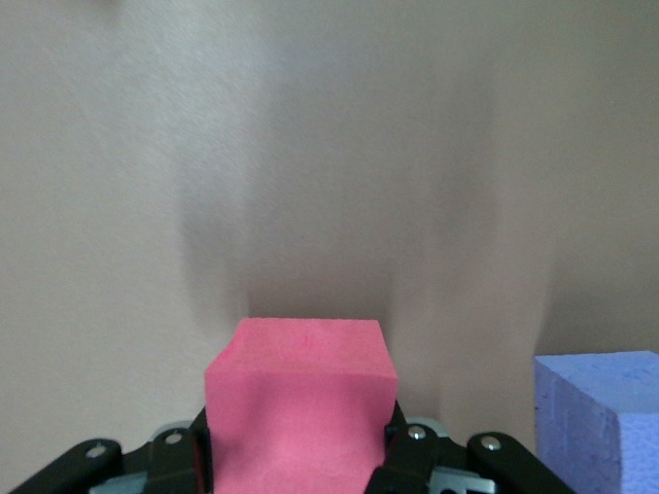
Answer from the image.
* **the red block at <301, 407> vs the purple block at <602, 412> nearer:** the red block
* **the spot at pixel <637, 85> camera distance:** 7.7 inches
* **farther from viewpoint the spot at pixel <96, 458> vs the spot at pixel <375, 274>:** the spot at pixel <375, 274>
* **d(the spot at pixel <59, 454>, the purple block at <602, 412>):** 9.1 inches
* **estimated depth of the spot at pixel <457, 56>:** 7.4 inches
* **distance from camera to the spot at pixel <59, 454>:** 7.1 inches
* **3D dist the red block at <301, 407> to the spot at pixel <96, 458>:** 2.1 inches
